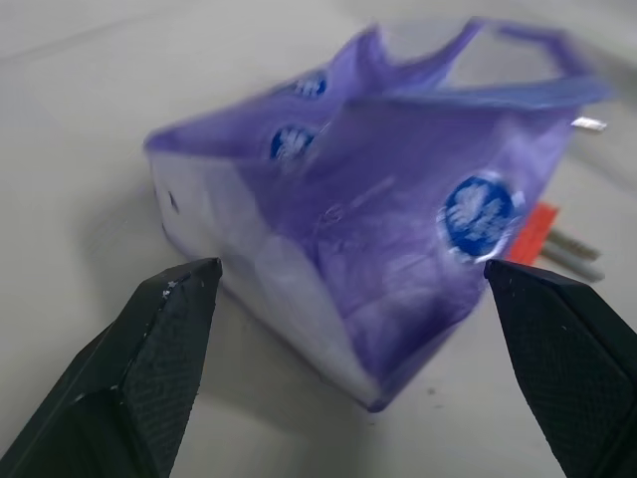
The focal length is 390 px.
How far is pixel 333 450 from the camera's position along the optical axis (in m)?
0.105

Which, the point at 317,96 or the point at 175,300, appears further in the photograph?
the point at 317,96

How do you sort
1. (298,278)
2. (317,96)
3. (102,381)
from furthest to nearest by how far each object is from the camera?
(317,96)
(298,278)
(102,381)

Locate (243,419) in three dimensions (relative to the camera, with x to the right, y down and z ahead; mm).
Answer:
(-20, 48, 103)

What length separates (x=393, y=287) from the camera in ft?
0.319

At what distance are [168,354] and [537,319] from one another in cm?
7.2

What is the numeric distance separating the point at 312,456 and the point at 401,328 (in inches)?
1.68

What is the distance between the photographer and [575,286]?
0.248 ft

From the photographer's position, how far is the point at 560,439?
0.238 ft

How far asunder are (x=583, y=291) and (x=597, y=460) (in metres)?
0.029

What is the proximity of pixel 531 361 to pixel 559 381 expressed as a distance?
0.010 m

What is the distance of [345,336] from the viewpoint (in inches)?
3.60

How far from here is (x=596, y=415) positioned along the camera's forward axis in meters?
0.062

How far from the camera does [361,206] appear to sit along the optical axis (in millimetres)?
101

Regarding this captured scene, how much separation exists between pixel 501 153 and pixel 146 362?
0.103 meters

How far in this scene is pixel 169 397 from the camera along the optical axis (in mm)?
69

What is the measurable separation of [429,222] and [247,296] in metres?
0.052

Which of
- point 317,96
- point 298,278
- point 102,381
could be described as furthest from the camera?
point 317,96

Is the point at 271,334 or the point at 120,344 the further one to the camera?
the point at 271,334

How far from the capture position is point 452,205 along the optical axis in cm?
10.6

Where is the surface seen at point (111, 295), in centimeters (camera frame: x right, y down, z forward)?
(-6.3, 1.7, 11.8)

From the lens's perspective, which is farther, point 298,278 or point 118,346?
point 298,278

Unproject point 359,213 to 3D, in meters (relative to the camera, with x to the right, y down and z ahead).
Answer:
(0.010, -0.007, 0.100)
